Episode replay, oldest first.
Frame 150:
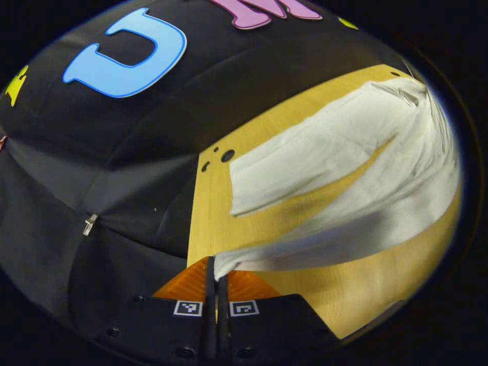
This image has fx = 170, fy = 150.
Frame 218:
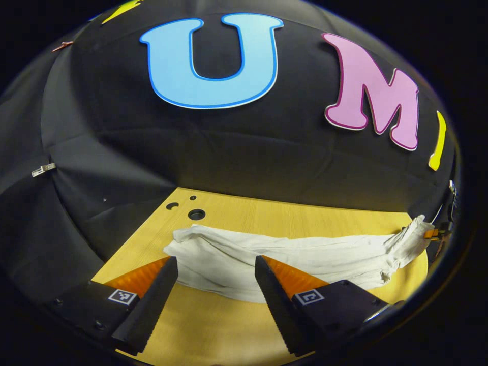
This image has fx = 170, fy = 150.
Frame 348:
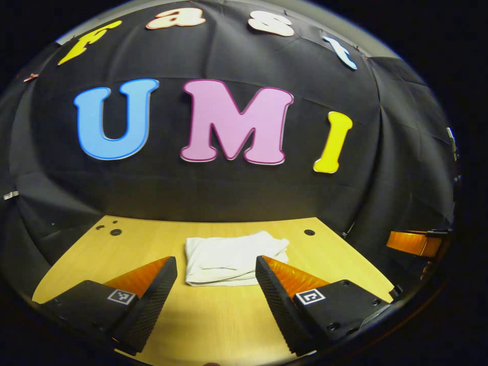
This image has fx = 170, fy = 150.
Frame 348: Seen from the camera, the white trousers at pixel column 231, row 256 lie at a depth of 49.7 cm.
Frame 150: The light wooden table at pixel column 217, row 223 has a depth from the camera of 37.7 cm.
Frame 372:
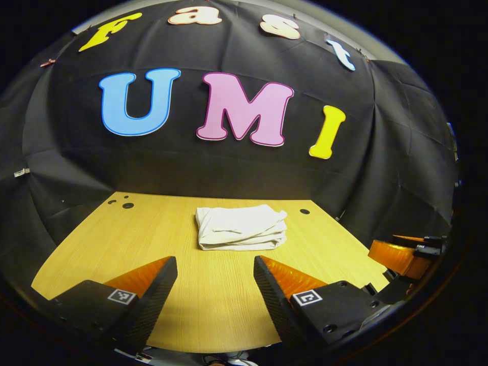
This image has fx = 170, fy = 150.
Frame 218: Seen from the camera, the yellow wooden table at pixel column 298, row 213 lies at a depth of 53.7 cm.
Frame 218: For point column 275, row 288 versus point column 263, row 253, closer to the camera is point column 275, row 288.
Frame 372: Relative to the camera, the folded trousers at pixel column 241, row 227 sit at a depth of 56.6 cm.
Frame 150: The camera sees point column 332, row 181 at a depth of 27.3 cm.
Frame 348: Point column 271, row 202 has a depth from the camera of 68.4 cm.
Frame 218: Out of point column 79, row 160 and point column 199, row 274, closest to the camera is point column 199, row 274.
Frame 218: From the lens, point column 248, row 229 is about 45.8 cm away.
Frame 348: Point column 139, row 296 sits 6.1 cm from the camera.
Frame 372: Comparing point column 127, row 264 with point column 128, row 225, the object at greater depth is point column 128, row 225.
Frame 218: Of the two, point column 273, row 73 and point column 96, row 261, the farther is point column 96, row 261.
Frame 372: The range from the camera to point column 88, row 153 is 48.2 cm.
